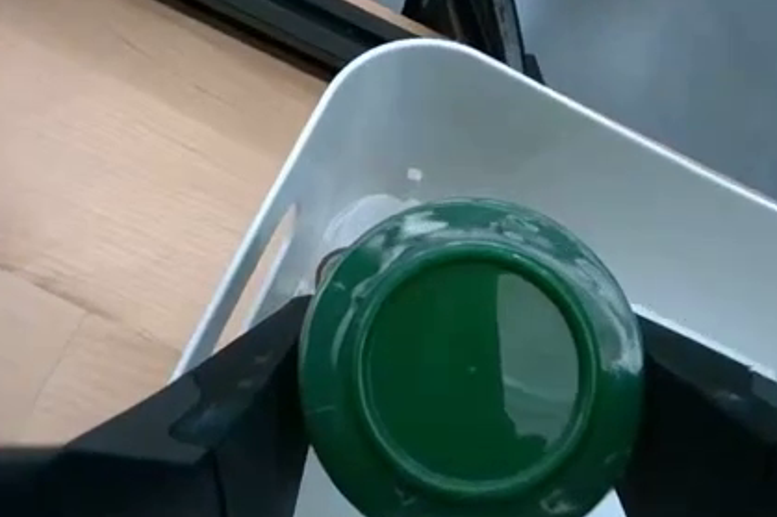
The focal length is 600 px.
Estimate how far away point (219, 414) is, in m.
0.063
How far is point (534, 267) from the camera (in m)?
0.075
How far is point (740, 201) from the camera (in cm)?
13.2
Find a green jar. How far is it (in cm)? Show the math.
Location: (468, 375)
Edges: (299, 376), (642, 376)
Size in the image = 642 - 299 = 343 px
Physical size ≈ 4.4 cm
Depth = focal length · physical size / size in the image = 600 · 4.4 / 343 = 7.7 cm
